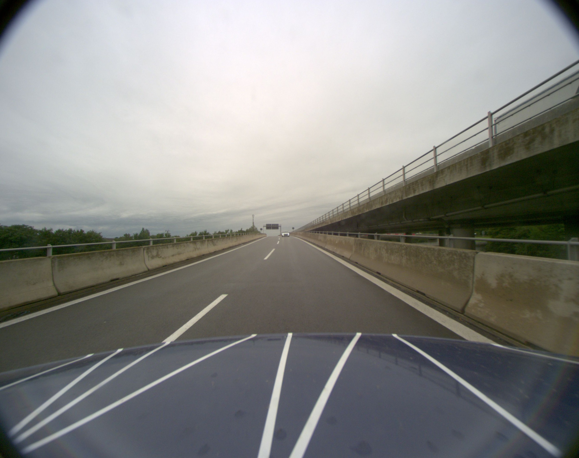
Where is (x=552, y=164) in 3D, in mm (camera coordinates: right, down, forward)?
(7093, -1815, 5498)

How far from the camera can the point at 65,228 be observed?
62.9 metres

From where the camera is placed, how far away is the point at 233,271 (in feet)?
27.6

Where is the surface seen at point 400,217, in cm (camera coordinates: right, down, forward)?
(915, -111, 1689)

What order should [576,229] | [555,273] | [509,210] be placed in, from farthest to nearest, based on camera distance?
[555,273] > [576,229] > [509,210]

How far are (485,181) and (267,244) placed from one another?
1948 centimetres

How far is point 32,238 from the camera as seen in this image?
58430 mm

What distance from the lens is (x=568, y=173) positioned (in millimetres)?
6279

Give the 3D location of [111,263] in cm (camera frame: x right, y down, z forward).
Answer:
(-597, 107, 676)

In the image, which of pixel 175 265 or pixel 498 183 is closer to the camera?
pixel 498 183

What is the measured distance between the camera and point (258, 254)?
14005 mm

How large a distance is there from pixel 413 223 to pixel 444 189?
5726 millimetres

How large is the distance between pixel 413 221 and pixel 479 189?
4845 mm

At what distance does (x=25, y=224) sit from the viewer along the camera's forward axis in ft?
197

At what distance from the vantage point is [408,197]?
10.1 metres

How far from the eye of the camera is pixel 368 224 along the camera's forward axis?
23672 mm

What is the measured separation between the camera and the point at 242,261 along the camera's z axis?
445 inches

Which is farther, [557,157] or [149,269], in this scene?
[149,269]

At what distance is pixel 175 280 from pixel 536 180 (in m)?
13.1

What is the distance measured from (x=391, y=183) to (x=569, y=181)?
6405mm

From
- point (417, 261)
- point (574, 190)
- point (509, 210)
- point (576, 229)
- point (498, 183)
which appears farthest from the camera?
point (576, 229)

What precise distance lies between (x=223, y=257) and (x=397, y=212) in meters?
13.3

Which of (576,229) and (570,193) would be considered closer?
(570,193)
